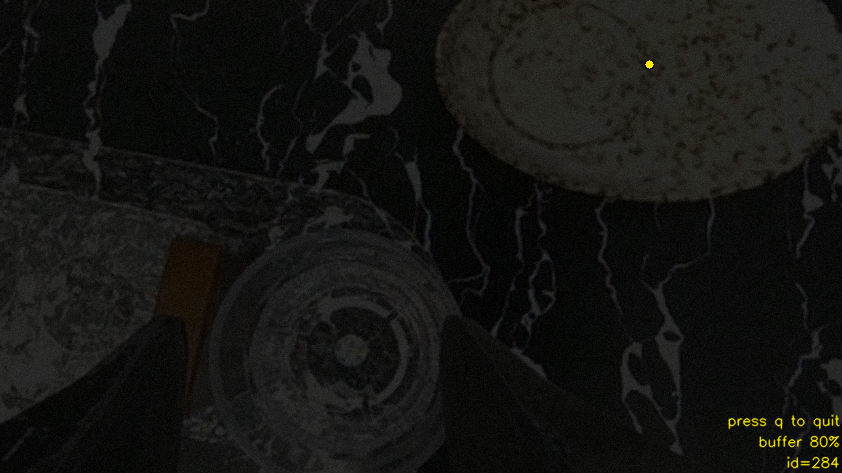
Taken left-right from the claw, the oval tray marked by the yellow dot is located 14cm to the right.
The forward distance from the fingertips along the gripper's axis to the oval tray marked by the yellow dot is 20cm.
